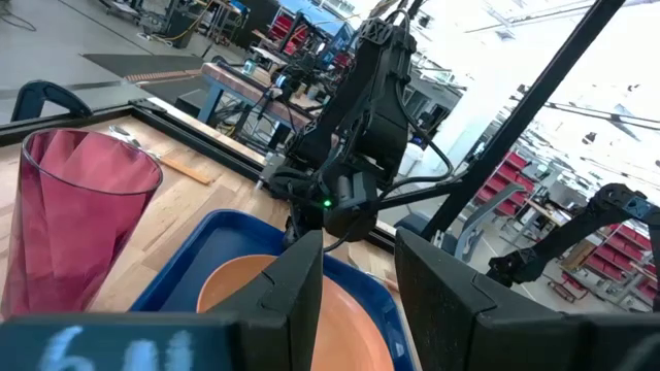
Is the distance from the camera to the spot at (x=131, y=27) smaller than the distance from the camera to the spot at (x=112, y=66)? Return a boolean.
false

For this image, determine the depth of the spot at (x=122, y=112). Roughly is fine.
68 centimeters

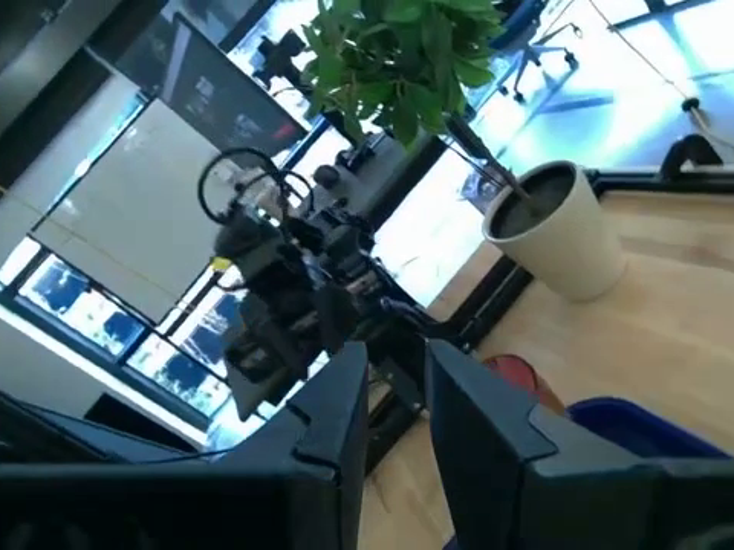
Is the distance from the camera to the spot at (x=144, y=133) smaller than the distance from the camera to the spot at (x=569, y=165)? Return a boolean.
false

For this image, determine the depth of the spot at (x=152, y=368). Roughly is fine.
345 centimeters

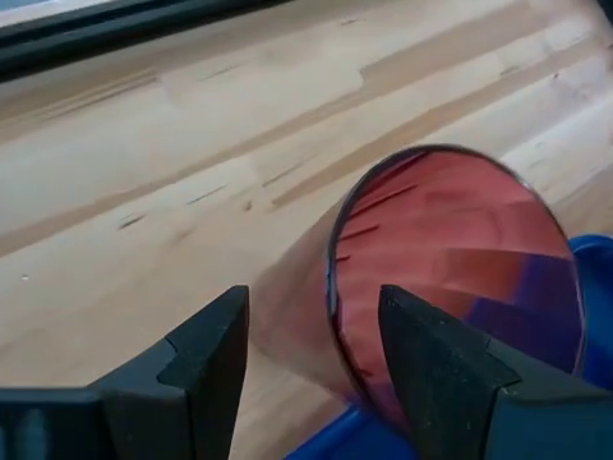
Is the distance from the camera to the spot at (x=215, y=428) smaller than the distance from the camera to the spot at (x=153, y=194)? Return a boolean.
true

For this image, determine the depth of the spot at (x=243, y=201). Roughly is fine.
27 centimeters

